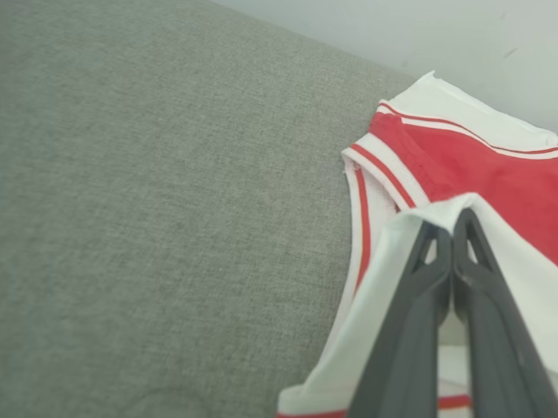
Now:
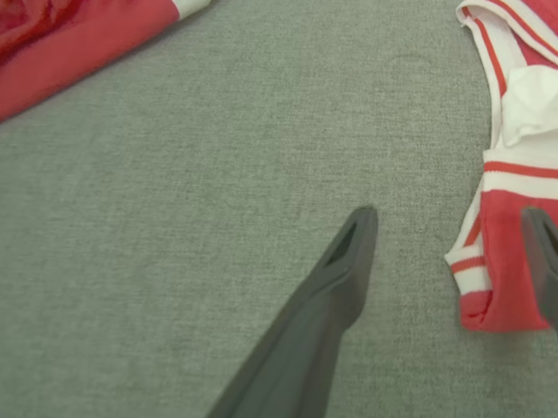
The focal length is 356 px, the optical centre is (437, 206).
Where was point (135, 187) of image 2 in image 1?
out of view
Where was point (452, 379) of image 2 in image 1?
out of view
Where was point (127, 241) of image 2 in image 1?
out of view
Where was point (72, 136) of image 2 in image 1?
out of view
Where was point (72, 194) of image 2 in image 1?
out of view
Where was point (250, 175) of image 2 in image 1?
out of view
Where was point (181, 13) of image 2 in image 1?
out of view
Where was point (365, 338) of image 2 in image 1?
out of view
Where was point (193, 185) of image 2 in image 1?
out of view
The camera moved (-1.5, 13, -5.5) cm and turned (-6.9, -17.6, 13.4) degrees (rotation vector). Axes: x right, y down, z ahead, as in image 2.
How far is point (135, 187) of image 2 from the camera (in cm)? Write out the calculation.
Match in image 1: out of view, so can't triangulate
Depth by eye ≈ 13.7 cm
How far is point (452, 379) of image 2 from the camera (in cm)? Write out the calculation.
Match in image 1: out of view, so can't triangulate
Depth by eye ≈ 11.2 cm
